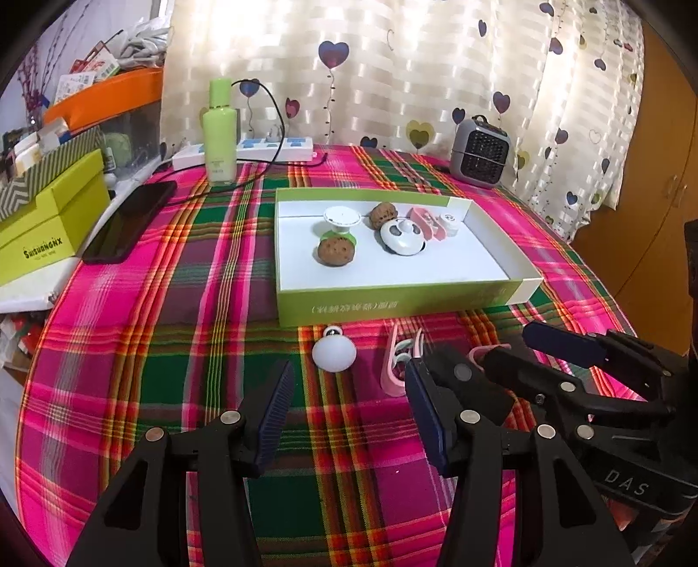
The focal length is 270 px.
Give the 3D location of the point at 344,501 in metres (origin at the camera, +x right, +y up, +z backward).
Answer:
(-0.002, -0.105, -0.108)

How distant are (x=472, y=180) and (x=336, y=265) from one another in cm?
38.9

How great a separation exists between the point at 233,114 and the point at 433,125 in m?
0.473

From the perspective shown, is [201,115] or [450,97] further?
[450,97]

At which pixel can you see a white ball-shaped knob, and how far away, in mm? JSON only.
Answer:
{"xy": [333, 354], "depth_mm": 149}

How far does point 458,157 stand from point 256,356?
478 millimetres

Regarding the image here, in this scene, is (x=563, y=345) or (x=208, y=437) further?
(x=563, y=345)

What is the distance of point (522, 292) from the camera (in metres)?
0.214

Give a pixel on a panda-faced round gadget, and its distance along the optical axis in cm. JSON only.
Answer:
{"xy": [403, 235], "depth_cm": 24.6}

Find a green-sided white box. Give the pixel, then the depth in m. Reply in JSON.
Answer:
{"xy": [392, 300], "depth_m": 0.181}

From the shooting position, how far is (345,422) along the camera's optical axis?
0.460 feet

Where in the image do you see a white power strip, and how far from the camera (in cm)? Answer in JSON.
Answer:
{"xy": [261, 150], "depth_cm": 37.5}

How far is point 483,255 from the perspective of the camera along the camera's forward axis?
27.7 cm

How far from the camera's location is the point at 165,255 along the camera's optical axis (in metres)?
0.212

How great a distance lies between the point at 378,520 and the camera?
0.334 ft

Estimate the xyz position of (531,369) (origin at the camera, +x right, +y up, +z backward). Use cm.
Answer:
(8.2, -3.3, -9.7)

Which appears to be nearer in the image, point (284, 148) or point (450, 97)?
point (284, 148)

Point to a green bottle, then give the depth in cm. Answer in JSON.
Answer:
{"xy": [220, 130], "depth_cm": 26.3}

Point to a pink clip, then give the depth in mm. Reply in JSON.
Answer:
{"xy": [392, 359], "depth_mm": 158}

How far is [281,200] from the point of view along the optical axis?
0.842 feet

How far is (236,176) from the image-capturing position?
34.8 centimetres

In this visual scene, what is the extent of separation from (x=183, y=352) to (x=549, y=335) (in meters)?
0.235

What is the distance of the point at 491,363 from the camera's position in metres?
0.116
